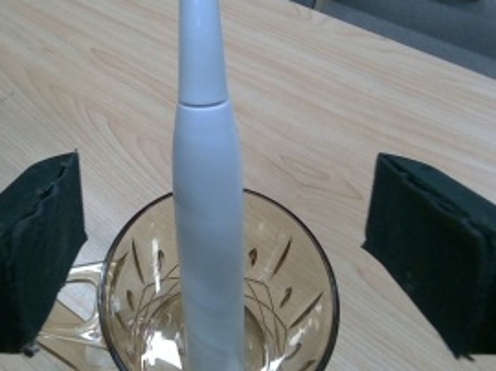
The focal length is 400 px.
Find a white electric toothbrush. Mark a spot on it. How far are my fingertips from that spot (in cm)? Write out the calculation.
Where the fingertips would meet: pixel (223, 173), depth: about 11.2 cm
White electric toothbrush: pixel (208, 158), depth: about 12.2 cm
Forward = object depth - fingertip depth = 12.2 - 11.2 = 1.0 cm
Right of the fingertips: about -0.4 cm
Down from the fingertips: about -0.4 cm
Straight-line distance = sqrt(forward^2 + right^2 + down^2) = sqrt(1.0^2 + (-0.4)^2 + (-0.4)^2) = 1.1 cm
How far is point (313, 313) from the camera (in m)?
0.139
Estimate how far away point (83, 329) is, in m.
0.213
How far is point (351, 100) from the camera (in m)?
0.325
